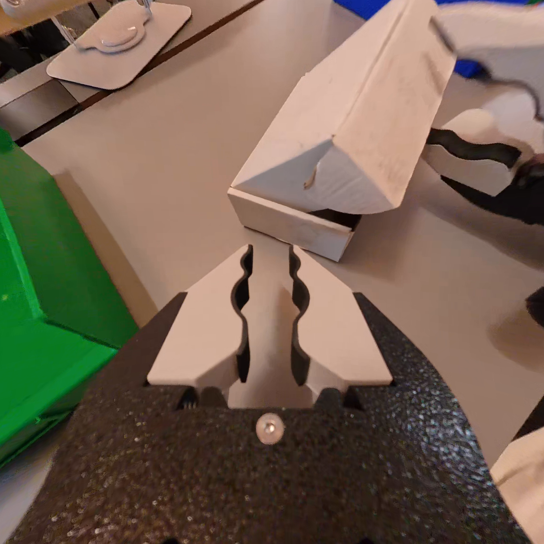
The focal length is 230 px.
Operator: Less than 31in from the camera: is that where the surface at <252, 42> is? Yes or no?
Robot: Yes
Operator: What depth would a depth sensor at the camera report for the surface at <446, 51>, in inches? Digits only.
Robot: 5.2
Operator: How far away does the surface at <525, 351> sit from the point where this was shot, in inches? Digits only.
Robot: 6.8
